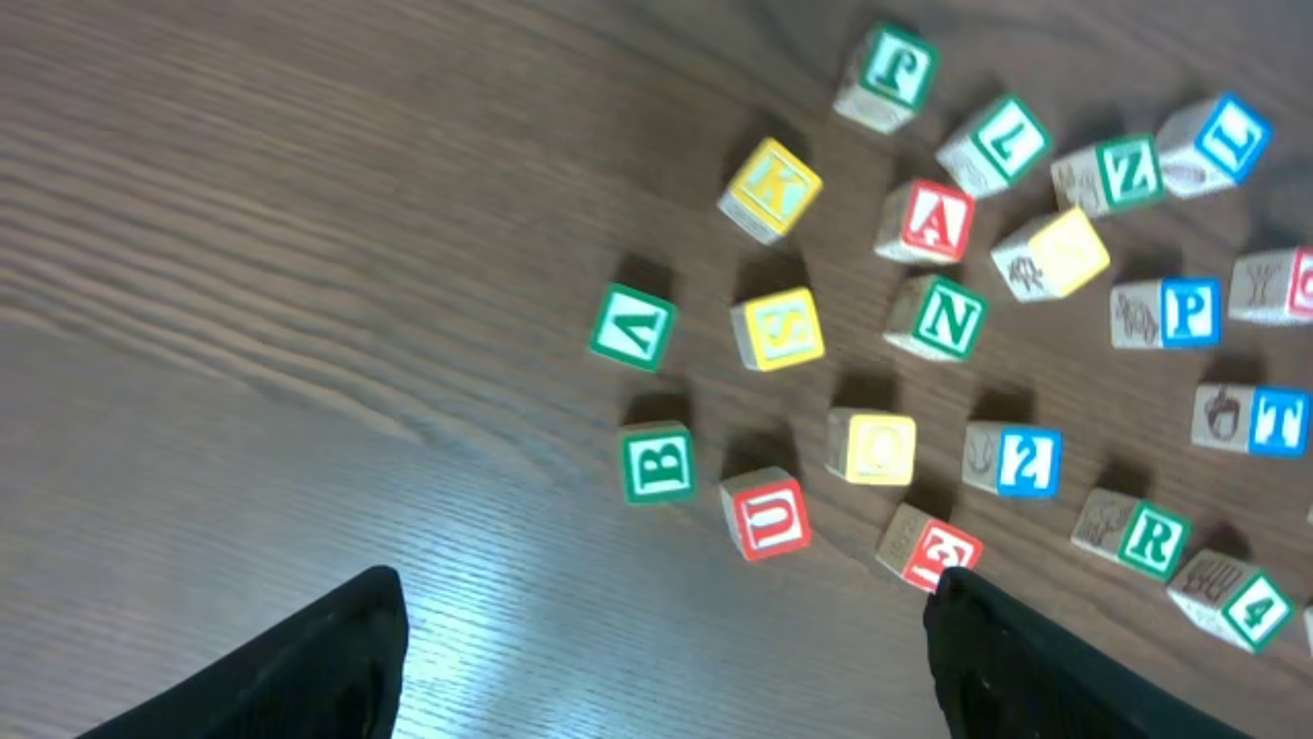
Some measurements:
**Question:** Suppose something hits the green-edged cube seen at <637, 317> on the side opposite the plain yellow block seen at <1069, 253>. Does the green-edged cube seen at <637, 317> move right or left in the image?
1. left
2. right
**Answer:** 2

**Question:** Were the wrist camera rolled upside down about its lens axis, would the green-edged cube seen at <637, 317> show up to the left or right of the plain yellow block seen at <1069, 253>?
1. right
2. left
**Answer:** 1

